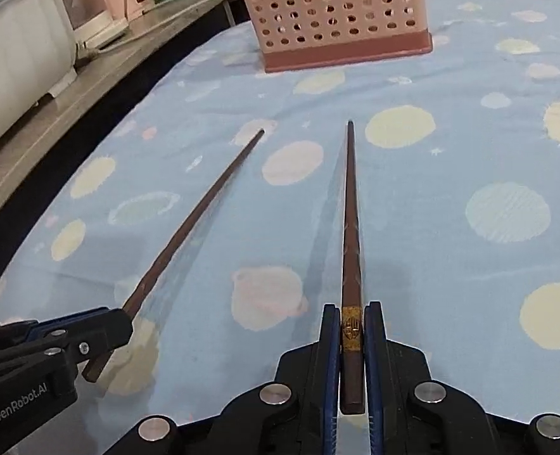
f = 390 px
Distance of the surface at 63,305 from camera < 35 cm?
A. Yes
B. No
A

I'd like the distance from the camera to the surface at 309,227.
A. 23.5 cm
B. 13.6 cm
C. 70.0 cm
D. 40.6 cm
A

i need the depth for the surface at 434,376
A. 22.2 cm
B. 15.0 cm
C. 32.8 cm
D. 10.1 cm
B

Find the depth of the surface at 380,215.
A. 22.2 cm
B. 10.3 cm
A

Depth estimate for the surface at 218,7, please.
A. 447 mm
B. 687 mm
B

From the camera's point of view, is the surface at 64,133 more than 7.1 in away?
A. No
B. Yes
B

